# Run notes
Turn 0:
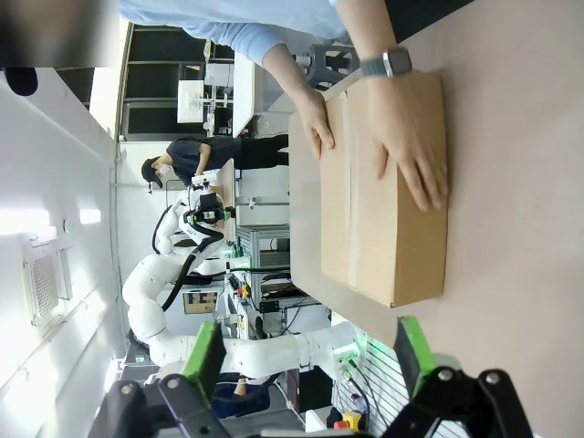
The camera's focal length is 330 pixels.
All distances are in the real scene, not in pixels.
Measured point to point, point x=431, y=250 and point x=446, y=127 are 17.6cm apart.
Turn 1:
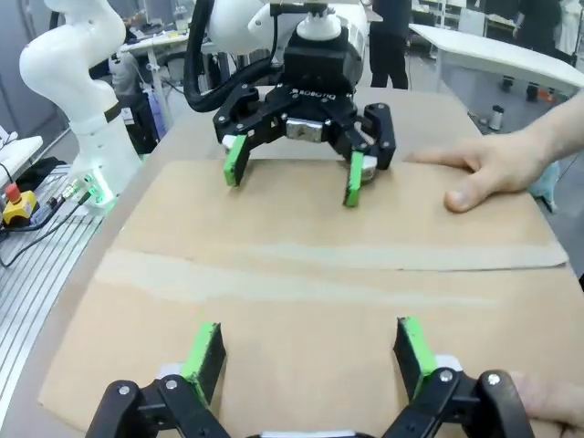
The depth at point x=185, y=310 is 17.5cm.
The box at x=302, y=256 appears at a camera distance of 19.8cm.
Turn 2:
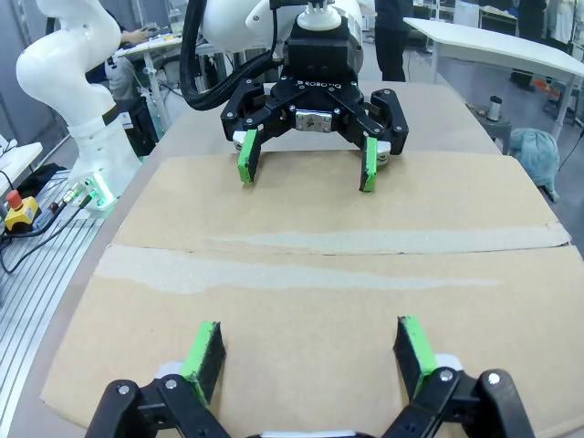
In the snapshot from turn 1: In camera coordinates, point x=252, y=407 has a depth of 13.0cm.
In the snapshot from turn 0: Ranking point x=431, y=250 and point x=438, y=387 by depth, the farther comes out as point x=431, y=250.
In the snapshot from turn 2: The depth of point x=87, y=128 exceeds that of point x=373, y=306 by 43.0cm.
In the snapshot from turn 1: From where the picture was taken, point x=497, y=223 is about 23.2cm away.
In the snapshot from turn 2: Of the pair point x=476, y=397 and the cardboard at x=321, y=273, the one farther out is the cardboard at x=321, y=273.
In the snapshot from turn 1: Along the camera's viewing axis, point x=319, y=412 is 12.6cm out.
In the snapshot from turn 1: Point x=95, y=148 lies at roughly 62.8cm from the camera.
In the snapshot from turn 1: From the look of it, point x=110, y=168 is 66.3cm from the camera.
